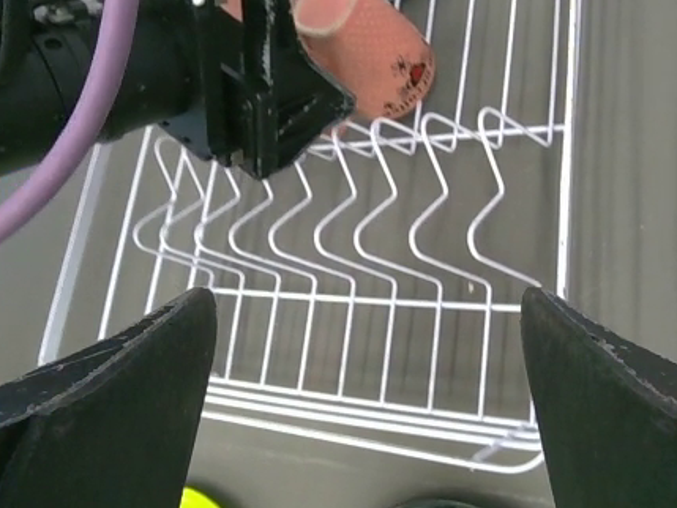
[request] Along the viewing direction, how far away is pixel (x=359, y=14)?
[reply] 349 mm.
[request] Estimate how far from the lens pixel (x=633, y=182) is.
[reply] 353 mm.
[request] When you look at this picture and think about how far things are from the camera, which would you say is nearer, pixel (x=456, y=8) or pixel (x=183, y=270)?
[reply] Pixel (x=456, y=8).
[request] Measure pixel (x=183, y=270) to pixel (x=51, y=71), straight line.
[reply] 282 mm.
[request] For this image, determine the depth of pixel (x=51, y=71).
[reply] 236 mm.
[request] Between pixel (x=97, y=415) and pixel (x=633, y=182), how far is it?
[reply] 343 mm.
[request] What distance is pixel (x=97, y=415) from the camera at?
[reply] 89 mm.
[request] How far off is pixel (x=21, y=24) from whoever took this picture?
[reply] 215 mm.
